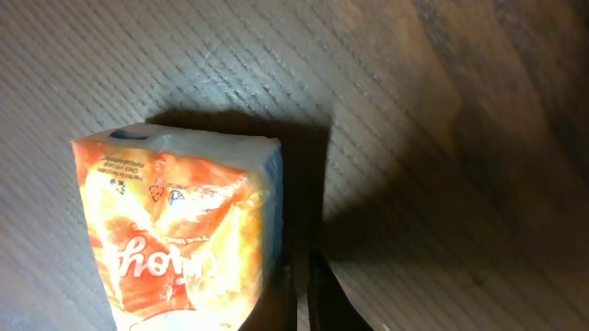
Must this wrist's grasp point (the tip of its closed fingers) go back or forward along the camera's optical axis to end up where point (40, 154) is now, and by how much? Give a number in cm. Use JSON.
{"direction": "forward", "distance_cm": 2.3}

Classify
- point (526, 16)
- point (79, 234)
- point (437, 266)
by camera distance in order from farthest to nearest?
point (79, 234), point (437, 266), point (526, 16)

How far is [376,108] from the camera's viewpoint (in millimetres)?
82

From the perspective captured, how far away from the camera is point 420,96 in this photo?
0.08 meters

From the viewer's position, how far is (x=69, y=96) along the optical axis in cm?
10.5

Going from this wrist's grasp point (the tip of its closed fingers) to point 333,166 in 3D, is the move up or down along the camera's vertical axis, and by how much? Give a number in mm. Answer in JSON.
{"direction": "up", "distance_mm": 34}

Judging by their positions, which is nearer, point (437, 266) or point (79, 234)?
point (437, 266)

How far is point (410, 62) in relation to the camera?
0.251ft

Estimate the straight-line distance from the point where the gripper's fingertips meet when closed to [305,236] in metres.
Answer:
0.01

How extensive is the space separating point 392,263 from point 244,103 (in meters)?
0.07

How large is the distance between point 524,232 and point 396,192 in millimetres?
37

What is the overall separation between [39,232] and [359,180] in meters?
0.14

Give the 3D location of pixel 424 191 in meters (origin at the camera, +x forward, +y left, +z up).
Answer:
(0.087, -0.039, -0.008)

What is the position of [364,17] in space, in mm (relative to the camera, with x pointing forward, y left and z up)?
(76, -19, 37)

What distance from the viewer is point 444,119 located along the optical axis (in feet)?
0.26

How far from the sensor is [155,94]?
0.10m

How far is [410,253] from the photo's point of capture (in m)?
0.09

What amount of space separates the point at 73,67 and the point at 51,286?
11.0 centimetres

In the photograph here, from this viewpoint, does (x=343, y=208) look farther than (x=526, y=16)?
Yes

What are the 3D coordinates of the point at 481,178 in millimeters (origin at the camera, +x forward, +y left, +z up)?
(82, -52, -4)

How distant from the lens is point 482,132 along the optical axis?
78 millimetres

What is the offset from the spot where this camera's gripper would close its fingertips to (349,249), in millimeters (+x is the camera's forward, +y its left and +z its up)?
(4, -19, 6)

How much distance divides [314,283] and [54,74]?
0.11 metres

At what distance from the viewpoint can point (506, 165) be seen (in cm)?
7.9

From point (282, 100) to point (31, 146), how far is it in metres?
0.10

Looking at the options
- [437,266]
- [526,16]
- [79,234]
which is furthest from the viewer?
[79,234]
